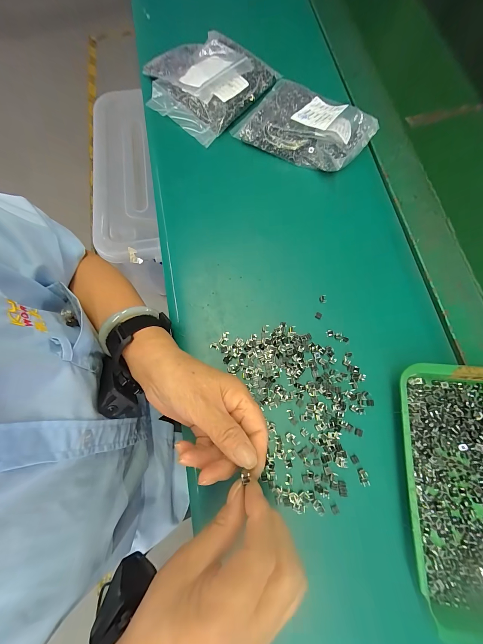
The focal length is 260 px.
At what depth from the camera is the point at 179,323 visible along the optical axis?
0.993ft

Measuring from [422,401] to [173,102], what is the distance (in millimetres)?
500

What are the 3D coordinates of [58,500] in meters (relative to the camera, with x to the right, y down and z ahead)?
(-0.140, 0.137, 0.203)

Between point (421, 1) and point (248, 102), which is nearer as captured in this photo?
point (248, 102)

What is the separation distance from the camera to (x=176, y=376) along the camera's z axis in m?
0.22

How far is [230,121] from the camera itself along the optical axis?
0.37m

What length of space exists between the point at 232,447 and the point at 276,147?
36.9 centimetres

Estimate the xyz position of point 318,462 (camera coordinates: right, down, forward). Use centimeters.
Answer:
(7.5, 13.7, 25.7)

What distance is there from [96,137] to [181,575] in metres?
1.27

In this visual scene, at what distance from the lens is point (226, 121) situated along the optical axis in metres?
0.37

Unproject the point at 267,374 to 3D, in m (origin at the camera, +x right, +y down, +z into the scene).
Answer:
(0.028, 0.055, 0.279)

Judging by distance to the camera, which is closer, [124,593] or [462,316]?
[124,593]

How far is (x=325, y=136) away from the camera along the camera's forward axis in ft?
1.09

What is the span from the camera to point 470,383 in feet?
0.88

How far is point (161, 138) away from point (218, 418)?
399 millimetres

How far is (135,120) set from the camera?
86.9 centimetres

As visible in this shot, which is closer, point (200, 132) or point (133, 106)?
point (200, 132)

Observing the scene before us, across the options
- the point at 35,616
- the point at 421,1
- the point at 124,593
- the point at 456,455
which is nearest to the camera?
the point at 35,616

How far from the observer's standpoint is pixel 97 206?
3.359 ft

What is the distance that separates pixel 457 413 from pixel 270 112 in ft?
1.39

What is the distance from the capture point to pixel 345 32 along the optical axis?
63.1 cm

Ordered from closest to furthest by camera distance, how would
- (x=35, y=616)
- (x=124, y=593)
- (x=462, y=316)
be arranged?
1. (x=35, y=616)
2. (x=124, y=593)
3. (x=462, y=316)

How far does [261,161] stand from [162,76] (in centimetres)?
19.0
